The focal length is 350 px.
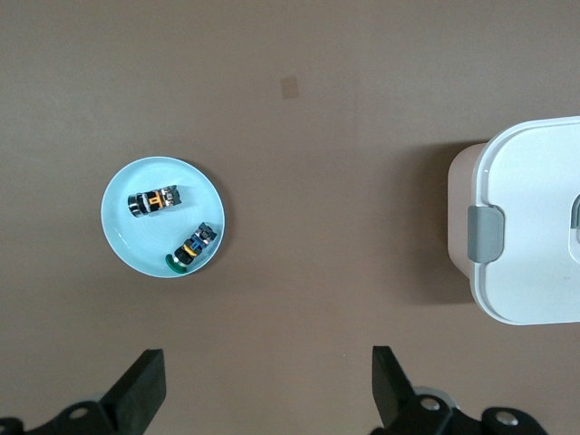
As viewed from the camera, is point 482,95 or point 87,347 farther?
point 87,347

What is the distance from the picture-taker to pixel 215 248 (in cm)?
53.0

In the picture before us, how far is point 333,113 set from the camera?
51.0cm

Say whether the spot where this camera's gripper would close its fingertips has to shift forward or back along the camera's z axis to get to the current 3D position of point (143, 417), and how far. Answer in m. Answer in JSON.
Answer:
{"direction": "back", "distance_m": 0.036}

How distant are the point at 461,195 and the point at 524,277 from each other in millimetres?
118

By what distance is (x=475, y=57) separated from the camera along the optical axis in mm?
495

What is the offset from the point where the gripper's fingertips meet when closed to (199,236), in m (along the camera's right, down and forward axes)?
(-0.125, -0.041, 0.348)

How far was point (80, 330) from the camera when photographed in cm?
57.5

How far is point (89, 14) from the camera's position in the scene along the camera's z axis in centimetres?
48.5

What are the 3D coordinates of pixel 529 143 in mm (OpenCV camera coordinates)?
(252, -83, 370)

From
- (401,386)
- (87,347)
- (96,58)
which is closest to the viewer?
(401,386)

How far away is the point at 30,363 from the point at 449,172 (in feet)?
2.44

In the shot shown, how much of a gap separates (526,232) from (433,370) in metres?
0.31

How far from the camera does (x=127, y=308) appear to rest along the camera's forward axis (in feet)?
1.86

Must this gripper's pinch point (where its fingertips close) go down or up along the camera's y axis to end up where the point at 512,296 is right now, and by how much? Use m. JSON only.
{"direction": "down", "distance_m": 0.025}

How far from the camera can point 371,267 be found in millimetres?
555

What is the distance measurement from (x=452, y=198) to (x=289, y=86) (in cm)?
28.2

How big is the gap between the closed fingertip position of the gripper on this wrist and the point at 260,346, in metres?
0.44

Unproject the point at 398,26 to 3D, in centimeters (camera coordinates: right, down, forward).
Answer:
(14.7, -27.2, 48.7)

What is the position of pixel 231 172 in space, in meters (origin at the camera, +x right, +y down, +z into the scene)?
(-0.092, -0.073, 0.527)

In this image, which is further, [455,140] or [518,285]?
[455,140]

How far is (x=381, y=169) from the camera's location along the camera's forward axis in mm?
525

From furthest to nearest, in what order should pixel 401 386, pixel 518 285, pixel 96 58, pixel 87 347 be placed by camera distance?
pixel 87 347 > pixel 96 58 > pixel 518 285 > pixel 401 386

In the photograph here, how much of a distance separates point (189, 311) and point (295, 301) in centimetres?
17.3

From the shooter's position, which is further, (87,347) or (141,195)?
(87,347)

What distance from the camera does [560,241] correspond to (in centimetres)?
39.0

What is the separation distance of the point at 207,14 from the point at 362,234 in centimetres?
38.7
